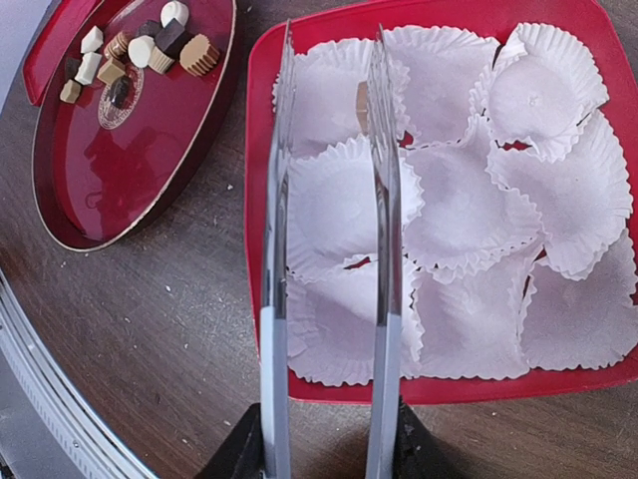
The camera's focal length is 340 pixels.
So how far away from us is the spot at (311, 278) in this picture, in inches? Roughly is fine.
The camera is separated from the spot at (311, 278) by 7 inches.
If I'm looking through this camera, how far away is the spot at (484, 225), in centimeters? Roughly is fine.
In this image, the depth of the spot at (484, 225) is roughly 15 centimeters.
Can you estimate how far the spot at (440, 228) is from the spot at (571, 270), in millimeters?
The Euclidean distance from the spot at (571, 270) to the spot at (440, 228) measures 70 millimeters.
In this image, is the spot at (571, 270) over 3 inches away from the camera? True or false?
True
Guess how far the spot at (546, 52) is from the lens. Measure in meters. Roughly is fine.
From the viewpoint of this photo, the spot at (546, 52) is 0.14 meters away.
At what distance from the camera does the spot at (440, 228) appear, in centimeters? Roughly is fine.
From where the picture was taken, the spot at (440, 228) is about 16 centimeters away.
